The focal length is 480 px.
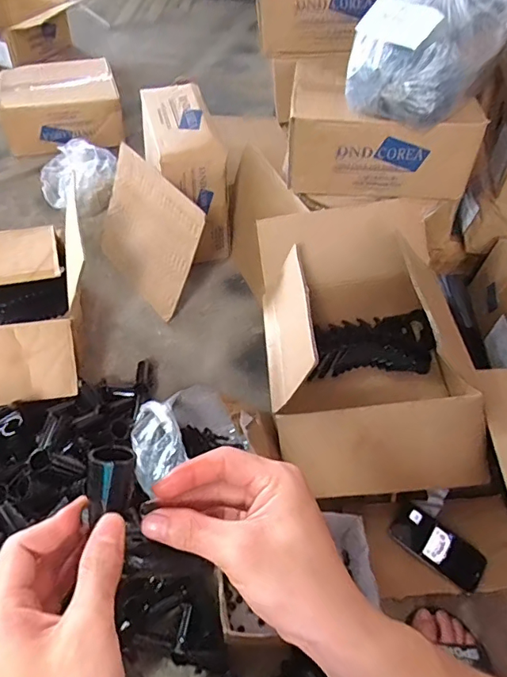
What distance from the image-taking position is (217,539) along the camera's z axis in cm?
27.7

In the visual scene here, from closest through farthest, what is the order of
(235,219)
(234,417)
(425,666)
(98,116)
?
1. (425,666)
2. (234,417)
3. (235,219)
4. (98,116)

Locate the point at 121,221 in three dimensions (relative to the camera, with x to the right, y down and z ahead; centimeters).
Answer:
(-30.2, -26.7, 110.4)

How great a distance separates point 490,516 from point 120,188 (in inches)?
38.19

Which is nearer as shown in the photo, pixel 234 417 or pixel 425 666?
pixel 425 666

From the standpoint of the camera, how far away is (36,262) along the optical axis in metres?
0.955

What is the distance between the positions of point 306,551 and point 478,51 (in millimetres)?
791

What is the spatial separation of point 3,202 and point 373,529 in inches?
46.35

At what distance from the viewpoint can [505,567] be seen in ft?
2.459

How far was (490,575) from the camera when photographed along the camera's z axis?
74.6cm

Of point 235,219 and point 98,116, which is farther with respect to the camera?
point 98,116

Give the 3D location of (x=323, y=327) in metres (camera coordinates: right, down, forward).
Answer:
(0.145, -0.024, 1.001)

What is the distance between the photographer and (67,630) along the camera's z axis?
0.762ft

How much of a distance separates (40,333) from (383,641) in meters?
0.738

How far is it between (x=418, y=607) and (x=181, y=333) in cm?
64.7

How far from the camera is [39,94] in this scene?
138.1 centimetres

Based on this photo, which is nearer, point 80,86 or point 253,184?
point 253,184

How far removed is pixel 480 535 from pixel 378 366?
12.75 inches

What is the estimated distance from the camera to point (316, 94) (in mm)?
885

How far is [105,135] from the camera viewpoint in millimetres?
1446

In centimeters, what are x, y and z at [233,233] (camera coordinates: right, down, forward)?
(-5.0, -25.7, 118.5)

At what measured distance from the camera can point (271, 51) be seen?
1.049 meters

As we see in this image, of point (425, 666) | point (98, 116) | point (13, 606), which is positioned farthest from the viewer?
point (98, 116)
